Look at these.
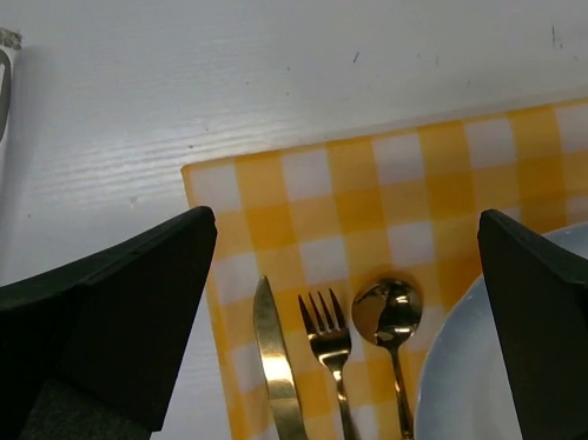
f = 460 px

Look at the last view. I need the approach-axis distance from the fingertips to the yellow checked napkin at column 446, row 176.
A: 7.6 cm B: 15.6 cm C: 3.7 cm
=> A: 7.6 cm
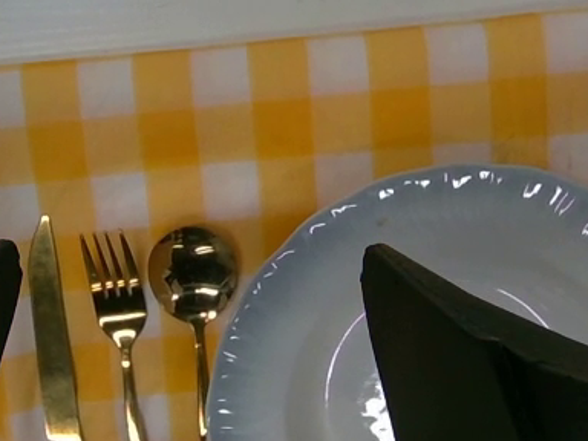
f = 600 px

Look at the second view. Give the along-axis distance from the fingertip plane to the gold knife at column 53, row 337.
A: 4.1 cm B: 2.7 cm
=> A: 4.1 cm
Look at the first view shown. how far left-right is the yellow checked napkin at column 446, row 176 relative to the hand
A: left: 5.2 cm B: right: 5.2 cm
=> B: right: 5.2 cm
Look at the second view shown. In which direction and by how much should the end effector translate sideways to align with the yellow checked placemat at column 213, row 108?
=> right: 0.6 cm
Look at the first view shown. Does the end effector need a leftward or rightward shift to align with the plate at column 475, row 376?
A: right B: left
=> A: right
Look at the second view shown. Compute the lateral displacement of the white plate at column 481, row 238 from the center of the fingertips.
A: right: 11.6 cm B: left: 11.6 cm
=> A: right: 11.6 cm
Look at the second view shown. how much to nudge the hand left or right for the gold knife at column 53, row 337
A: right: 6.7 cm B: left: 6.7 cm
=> B: left: 6.7 cm
